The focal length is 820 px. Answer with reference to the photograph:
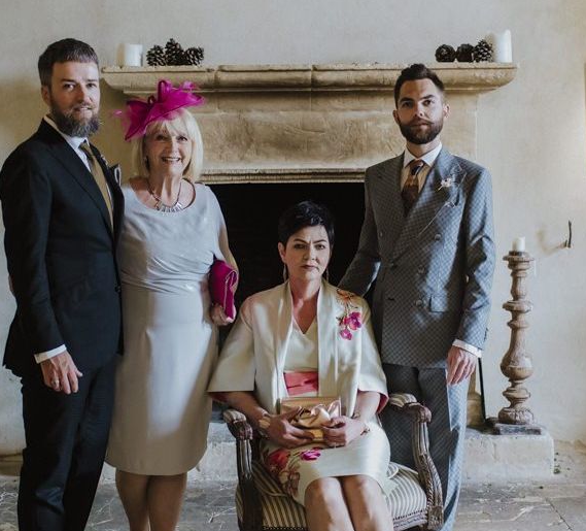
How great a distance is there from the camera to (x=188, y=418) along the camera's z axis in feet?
7.93

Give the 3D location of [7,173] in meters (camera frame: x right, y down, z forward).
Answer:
(-0.77, -0.25, 2.18)

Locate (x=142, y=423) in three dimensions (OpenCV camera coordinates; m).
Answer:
(-0.44, 0.46, 2.39)

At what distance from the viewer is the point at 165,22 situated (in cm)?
362

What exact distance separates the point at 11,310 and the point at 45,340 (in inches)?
68.2

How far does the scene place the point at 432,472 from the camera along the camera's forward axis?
230 centimetres

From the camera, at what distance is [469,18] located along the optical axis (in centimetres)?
361

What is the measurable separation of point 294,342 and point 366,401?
27cm

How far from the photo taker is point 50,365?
2.15 m

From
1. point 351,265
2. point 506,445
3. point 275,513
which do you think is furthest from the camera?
point 506,445

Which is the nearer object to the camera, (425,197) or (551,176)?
(425,197)

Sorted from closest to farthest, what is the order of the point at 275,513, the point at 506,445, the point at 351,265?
1. the point at 275,513
2. the point at 351,265
3. the point at 506,445

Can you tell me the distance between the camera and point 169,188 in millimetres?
2411

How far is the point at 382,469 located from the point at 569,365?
1.84m

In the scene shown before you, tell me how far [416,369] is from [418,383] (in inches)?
1.7

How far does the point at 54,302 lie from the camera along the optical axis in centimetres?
219

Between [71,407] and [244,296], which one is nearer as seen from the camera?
[71,407]

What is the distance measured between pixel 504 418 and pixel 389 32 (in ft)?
5.76

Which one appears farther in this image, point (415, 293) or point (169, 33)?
point (169, 33)

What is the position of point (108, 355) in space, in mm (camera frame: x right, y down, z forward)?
(-522, 254, 2298)

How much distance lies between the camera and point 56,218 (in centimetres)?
219

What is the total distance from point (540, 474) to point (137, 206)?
2.14 meters

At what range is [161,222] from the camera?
93.4 inches
